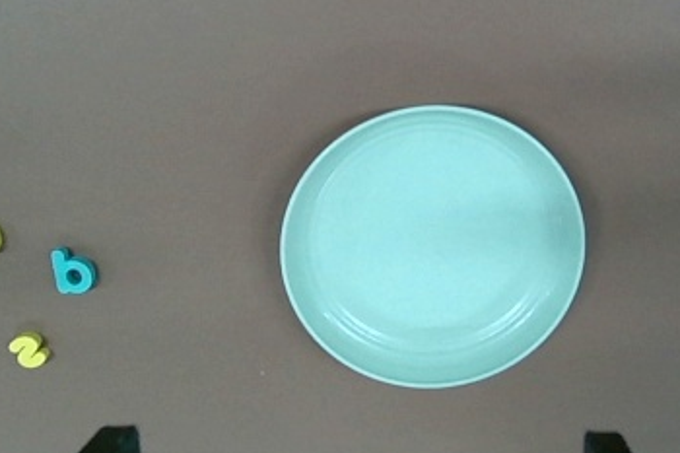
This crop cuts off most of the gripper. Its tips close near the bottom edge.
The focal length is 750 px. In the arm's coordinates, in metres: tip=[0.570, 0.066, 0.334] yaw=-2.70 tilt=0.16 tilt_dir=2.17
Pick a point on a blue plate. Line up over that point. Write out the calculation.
Blue plate: pixel (434, 240)
Going straight down, the gripper lands at: (382, 130)
Error right in the picture ≈ 0.033 m
Error up in the picture ≈ -0.078 m
Picture right, in the arm's axes = (cos(yaw), sin(yaw)) = (cos(-2.70), sin(-2.70)) = (-0.904, -0.427)
Picture up, in the arm's axes = (-sin(yaw), cos(yaw)) = (0.427, -0.904)
Move = error right × picture right + error up × picture up = 0.033 × (-0.904, -0.427) + (-0.078) × (0.427, -0.904) = (-0.063, 0.056) m
Target = tip + move = (0.570, 0.066) + (-0.063, 0.056) = (0.507, 0.122) m
Distance to move = √((-0.063)² + 0.056²) = 0.084 m
Lined up to begin with (within 0.02 m)? 0.084 ≥ 0.02, so no
